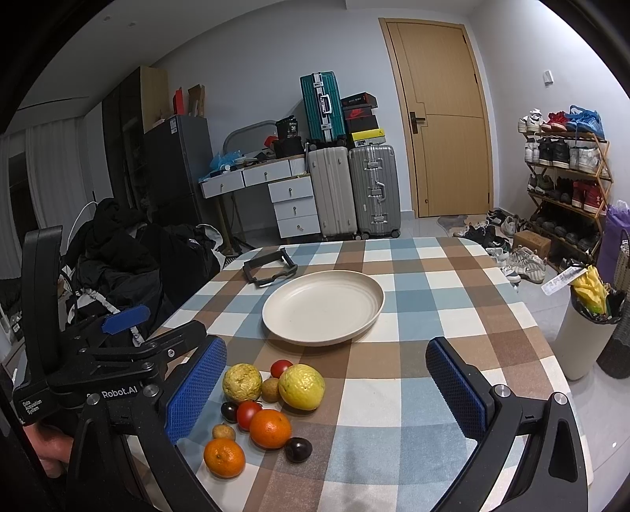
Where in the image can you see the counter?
(453, 315)

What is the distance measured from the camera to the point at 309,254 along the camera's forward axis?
25.75 inches

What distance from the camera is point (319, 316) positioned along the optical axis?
1.291 ft

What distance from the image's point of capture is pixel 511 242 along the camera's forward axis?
4.174 feet

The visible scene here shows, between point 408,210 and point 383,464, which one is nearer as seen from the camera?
point 383,464

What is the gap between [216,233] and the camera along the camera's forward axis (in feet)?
3.799

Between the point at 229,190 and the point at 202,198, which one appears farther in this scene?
the point at 202,198

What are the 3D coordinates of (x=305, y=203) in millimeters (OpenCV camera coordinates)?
(-167, -559, 1898)

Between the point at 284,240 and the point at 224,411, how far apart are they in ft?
6.787

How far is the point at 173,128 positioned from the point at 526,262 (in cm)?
289.6

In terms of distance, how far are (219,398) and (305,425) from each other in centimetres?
12.4

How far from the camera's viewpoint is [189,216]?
6.522 feet

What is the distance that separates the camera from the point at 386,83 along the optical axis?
5.722 feet

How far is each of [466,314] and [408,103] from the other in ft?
7.623

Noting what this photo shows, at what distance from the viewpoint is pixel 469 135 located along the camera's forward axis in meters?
1.857

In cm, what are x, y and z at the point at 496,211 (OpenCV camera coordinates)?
(164.3, -58.8, 186.0)

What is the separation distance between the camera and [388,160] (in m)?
1.643

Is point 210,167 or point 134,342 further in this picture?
point 210,167
